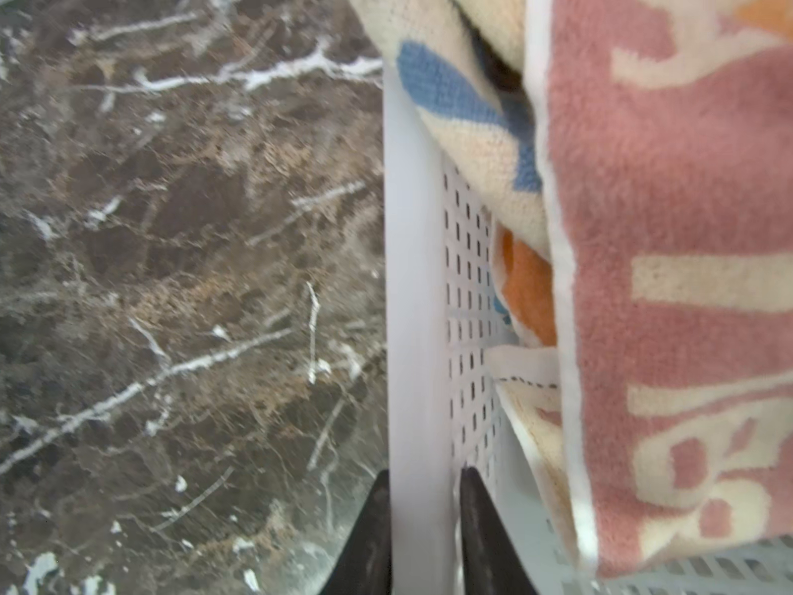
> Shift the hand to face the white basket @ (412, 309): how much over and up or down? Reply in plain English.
2 mm to the left and 48 mm up to line up with the white basket @ (412, 309).
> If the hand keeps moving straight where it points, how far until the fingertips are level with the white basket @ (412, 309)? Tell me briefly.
11 mm ahead.
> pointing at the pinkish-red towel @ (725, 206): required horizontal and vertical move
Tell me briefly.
Approximately 59 mm to the right and 73 mm up.
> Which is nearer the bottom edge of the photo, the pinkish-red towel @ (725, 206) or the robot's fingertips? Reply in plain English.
The robot's fingertips are nearer the bottom of the photo than the pinkish-red towel @ (725, 206).
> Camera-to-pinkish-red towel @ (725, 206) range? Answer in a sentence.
I'd say 64 mm.
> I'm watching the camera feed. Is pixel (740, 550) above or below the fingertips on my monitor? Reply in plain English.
In the image, pixel (740, 550) is below the fingertips.
